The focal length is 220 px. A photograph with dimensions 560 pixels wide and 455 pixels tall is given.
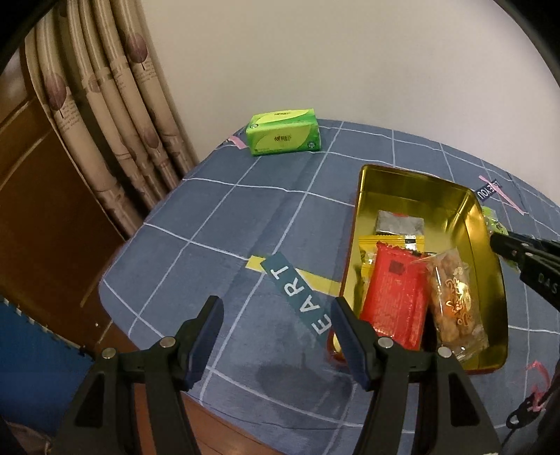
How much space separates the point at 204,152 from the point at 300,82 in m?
0.501

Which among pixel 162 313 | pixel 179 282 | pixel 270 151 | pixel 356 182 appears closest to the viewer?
pixel 162 313

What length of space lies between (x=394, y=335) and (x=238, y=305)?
0.494 ft

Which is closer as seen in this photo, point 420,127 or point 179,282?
point 179,282

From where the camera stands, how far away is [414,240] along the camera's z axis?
0.190 metres

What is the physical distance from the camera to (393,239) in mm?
196

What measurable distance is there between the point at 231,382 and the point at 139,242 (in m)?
0.262

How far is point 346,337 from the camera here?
0.265 ft

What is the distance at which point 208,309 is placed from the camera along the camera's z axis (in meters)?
0.093

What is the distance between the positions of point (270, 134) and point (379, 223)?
26.0cm

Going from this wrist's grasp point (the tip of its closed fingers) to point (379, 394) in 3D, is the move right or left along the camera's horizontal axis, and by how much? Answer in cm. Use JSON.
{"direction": "right", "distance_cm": 3.0}

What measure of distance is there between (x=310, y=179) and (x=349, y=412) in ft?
1.014

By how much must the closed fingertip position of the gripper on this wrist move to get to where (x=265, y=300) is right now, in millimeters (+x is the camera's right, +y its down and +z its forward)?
(-11, 25, 81)

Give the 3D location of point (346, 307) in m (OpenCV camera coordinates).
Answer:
(0.033, 0.031, 0.095)

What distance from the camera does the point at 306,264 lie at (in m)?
0.232

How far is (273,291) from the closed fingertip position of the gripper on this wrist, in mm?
88

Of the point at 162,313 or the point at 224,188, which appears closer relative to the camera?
the point at 162,313

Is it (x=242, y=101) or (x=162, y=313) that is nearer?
(x=162, y=313)

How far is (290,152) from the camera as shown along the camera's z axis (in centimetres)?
38.9

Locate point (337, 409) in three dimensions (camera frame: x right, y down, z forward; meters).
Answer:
(0.052, 0.142, 0.135)

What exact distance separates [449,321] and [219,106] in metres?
0.756

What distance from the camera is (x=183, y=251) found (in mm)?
274

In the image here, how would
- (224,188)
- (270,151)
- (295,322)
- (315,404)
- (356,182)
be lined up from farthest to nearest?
(270,151), (224,188), (356,182), (295,322), (315,404)

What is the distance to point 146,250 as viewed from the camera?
0.947 feet

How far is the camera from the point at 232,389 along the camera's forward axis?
0.520 ft

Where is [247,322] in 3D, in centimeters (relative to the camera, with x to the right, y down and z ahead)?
(-2.8, 8.0, 19.9)

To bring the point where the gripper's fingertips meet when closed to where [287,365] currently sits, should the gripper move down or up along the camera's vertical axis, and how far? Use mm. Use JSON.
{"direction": "down", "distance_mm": 75}
